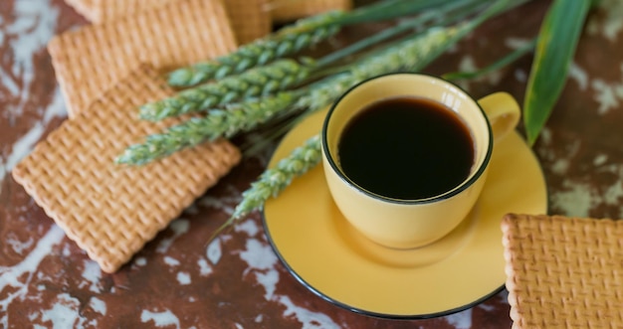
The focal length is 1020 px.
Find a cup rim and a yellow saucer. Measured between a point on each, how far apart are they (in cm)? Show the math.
Cup rim: at (406, 201), depth ≈ 39.9 cm
Yellow saucer: at (397, 268), depth ≈ 43.1 cm
Offset in the image plane ≈ 3.0 cm
Depth offset = 43.1 - 39.9 = 3.2 cm
Total distance = √(offset in the image plane² + depth offset²) = √(3.0² + 3.2²) = 4.4 cm
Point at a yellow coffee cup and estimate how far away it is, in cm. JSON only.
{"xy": [411, 155], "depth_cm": 43.0}
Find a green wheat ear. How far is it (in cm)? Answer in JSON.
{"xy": [260, 51], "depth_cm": 48.4}
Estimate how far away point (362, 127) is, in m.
0.439
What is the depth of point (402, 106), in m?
0.443
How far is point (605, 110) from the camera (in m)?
0.501
